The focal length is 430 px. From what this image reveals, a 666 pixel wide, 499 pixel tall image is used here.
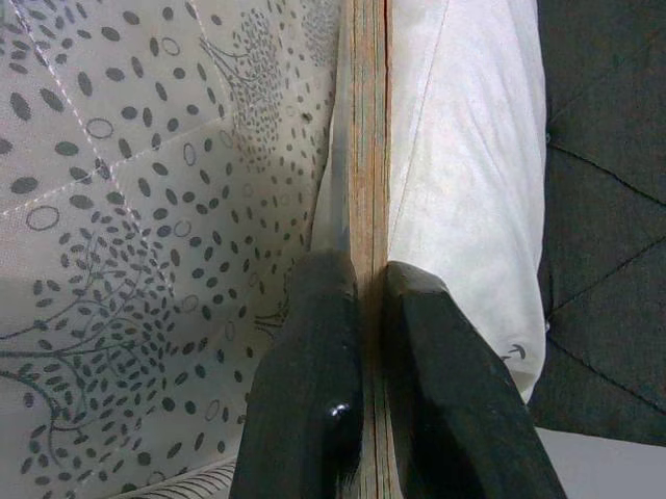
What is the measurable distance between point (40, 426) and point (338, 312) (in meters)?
0.122

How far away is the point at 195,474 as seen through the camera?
18.8 cm

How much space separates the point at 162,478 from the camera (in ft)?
0.567

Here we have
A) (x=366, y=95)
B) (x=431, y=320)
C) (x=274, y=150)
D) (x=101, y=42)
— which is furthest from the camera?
(x=274, y=150)

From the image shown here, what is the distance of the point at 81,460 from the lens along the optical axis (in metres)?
0.144

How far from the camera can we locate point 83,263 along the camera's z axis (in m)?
0.145

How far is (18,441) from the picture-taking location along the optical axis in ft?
0.416

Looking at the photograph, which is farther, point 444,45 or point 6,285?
point 444,45

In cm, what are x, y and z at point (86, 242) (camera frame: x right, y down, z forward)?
(-8.8, -0.2, 14.6)

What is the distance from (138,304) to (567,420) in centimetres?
57.9

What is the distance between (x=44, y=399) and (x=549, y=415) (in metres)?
0.596

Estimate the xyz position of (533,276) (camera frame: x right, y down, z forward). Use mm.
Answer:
(150, 21, 325)

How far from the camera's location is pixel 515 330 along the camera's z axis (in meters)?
0.318

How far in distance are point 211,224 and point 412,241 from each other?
5.17 inches

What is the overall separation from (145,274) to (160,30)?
0.103 meters

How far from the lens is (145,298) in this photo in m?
0.167

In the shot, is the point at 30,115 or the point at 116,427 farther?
the point at 116,427

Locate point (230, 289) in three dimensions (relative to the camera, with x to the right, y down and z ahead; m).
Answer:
(-0.054, 0.021, 0.212)

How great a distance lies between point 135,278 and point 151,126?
0.204 feet

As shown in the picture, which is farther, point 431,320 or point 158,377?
point 158,377

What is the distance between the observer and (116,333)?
15.5 cm

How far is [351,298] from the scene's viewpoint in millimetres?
75

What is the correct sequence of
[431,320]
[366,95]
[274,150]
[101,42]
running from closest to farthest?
1. [431,320]
2. [366,95]
3. [101,42]
4. [274,150]
